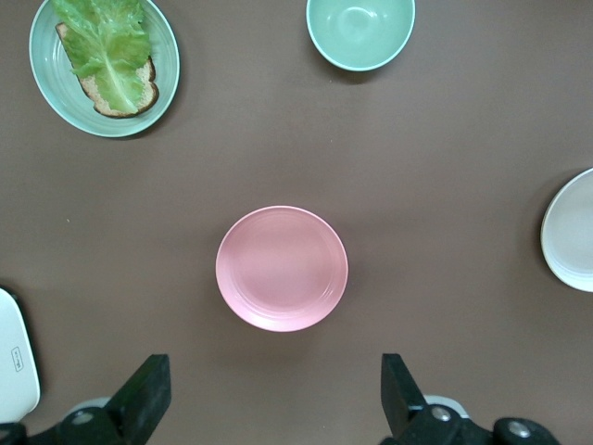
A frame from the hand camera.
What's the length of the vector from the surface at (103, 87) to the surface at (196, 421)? Approximately 54.9 centimeters
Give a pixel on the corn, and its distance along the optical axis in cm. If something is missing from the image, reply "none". none
